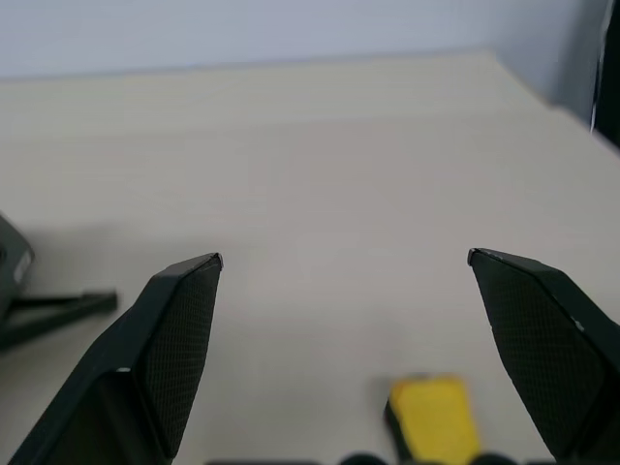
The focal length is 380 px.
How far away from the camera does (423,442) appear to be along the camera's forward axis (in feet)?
0.498

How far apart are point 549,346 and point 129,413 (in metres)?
0.076

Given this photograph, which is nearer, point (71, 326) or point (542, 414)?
point (542, 414)

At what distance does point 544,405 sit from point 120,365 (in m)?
0.077

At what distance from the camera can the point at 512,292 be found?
0.083m

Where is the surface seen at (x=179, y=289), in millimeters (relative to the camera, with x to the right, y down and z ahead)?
(-25, 11, 75)

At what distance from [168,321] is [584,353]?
0.071 metres

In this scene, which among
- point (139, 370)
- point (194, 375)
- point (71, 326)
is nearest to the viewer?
point (139, 370)

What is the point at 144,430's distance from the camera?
6.4 cm

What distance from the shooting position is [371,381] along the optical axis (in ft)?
0.610

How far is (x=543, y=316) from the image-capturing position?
72 mm

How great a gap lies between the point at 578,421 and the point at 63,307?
0.238 meters

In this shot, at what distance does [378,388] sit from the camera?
0.604ft

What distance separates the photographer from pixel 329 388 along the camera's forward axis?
184 mm

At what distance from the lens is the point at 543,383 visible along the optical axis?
7.3 cm

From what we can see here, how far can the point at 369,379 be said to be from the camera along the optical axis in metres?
0.186

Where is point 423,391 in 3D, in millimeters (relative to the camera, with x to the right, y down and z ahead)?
(51, 68, 163)

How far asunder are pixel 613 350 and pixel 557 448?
0.078 feet

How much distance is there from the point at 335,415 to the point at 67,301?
0.162 meters

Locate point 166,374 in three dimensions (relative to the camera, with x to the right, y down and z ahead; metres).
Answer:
(-0.025, 0.025, 0.067)

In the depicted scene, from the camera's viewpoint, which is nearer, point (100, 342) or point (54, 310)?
point (100, 342)

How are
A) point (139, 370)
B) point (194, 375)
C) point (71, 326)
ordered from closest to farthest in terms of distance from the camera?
point (139, 370) → point (194, 375) → point (71, 326)
